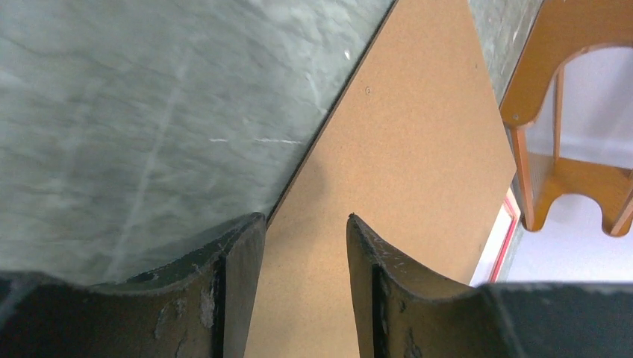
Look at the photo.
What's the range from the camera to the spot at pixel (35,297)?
approx. 3.4 centimeters
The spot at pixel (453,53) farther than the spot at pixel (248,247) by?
approx. 12.3 centimeters
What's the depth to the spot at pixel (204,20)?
approx. 10.9 centimeters
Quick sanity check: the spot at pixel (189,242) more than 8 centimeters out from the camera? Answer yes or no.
yes
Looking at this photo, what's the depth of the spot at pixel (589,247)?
approx. 77.0 centimeters
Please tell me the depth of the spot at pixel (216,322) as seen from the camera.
approx. 8.4 centimeters
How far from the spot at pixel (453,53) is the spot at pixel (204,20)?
approx. 20.1 centimeters
